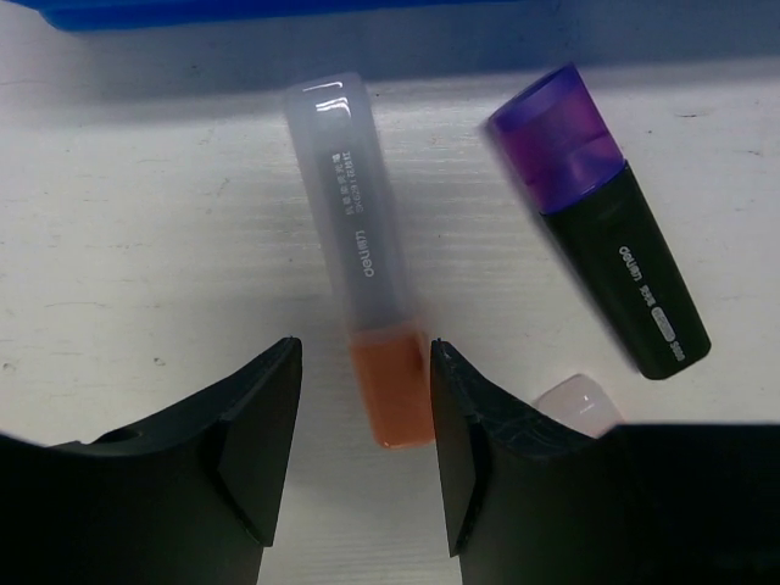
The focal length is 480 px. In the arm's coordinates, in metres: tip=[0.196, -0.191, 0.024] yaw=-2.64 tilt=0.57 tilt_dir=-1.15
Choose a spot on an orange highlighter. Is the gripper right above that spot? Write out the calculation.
Orange highlighter: at (329, 110)
Going straight down, the gripper lands at: (363, 350)
Offset right in the image ≈ -0.009 m
Offset up in the image ≈ 0.071 m
Image right, in the arm's axes = (cos(yaw), sin(yaw)) = (cos(-2.64), sin(-2.64)) = (-0.877, -0.481)
Image up, in the arm's axes = (-sin(yaw), cos(yaw)) = (0.481, -0.877)
Move = offset right · image right + offset up · image up = -0.009 · (-0.877, -0.481) + 0.071 · (0.481, -0.877) = (0.042, -0.058) m
New position = tip + move = (0.196, -0.191) + (0.042, -0.058) = (0.238, -0.249) m
Distance to move = √(0.042² + (-0.058)²) = 0.072 m
Lined up (within 0.02 m)? 0.072 ≥ 0.02, so no
